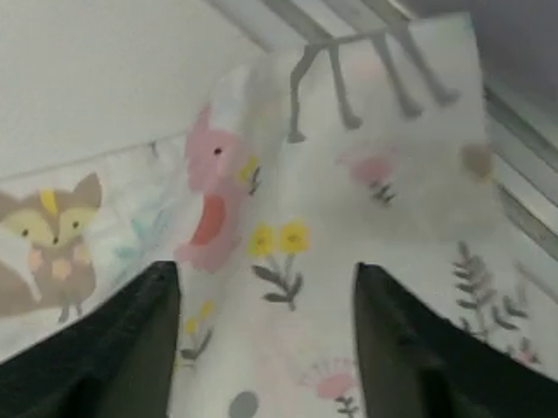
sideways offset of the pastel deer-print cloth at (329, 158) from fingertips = Right by 2.8 cm.
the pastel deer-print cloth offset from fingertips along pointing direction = 12.5 cm.
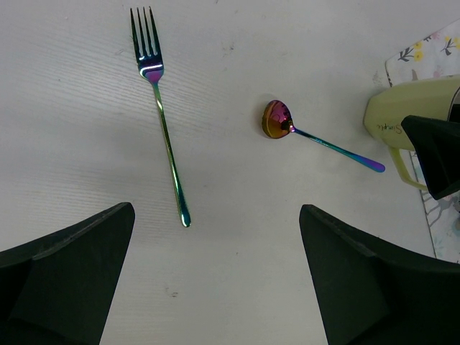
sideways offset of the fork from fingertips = Left by 6.5 cm.
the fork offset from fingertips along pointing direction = 16.0 cm.
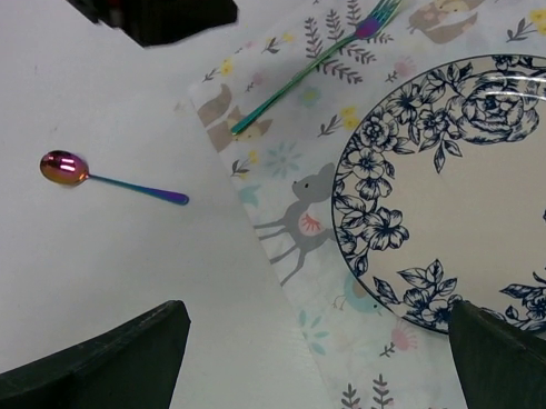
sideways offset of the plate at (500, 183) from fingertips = Right by 13.2 cm.
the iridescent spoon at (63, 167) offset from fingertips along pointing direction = 30.0 cm.
